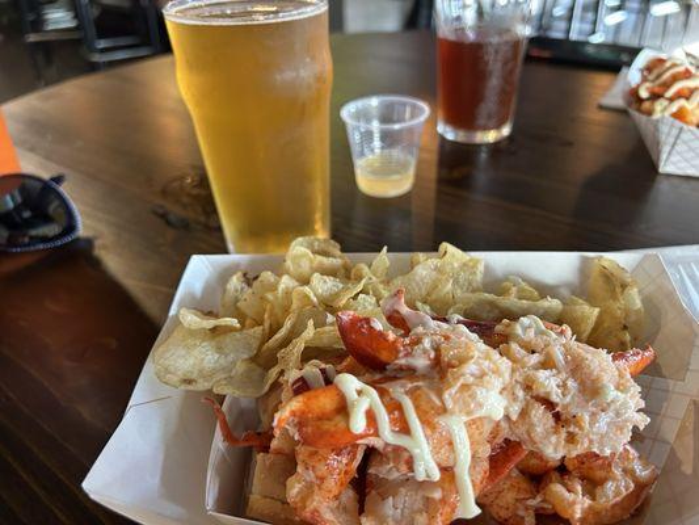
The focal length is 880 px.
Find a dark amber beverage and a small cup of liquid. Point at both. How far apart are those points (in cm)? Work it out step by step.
Dark amber beverage: at (479, 83), depth ≈ 61.6 cm
Small cup of liquid: at (384, 142), depth ≈ 58.4 cm
Gap in the image plane ≈ 8.1 cm
Depth gap = 61.6 - 58.4 = 3.2 cm
Straight-line distance = sqrt(gap in the image plane^2 + depth gap^2) = sqrt(8.1^2 + 3.2^2) = 8.7 cm
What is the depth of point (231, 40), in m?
0.451
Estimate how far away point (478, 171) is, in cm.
61.1
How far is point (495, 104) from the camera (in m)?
0.629
